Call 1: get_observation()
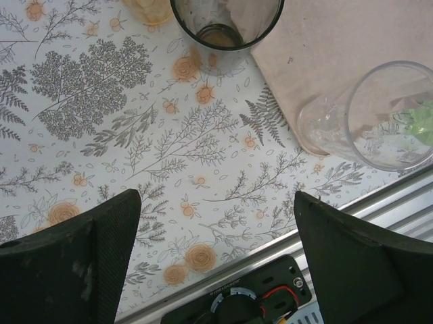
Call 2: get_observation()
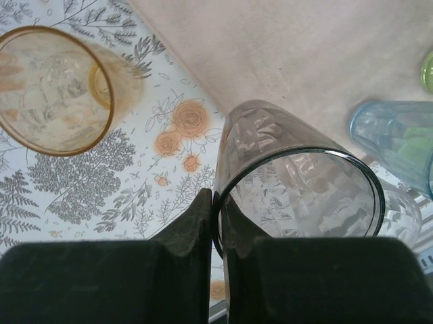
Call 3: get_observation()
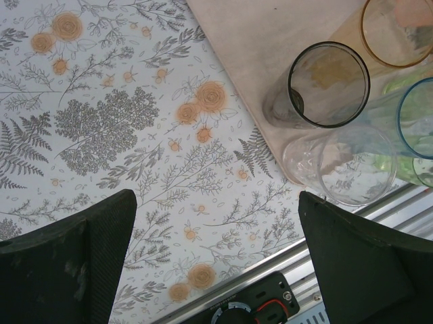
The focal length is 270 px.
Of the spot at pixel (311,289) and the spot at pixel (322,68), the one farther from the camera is the spot at pixel (311,289).
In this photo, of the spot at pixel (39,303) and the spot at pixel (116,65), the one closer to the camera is the spot at pixel (39,303).
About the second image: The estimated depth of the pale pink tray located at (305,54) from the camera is 12 inches.
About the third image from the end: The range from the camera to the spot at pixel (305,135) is 12 inches.
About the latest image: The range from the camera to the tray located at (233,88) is 15 inches.
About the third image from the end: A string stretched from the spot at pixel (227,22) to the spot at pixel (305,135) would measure 7 inches.
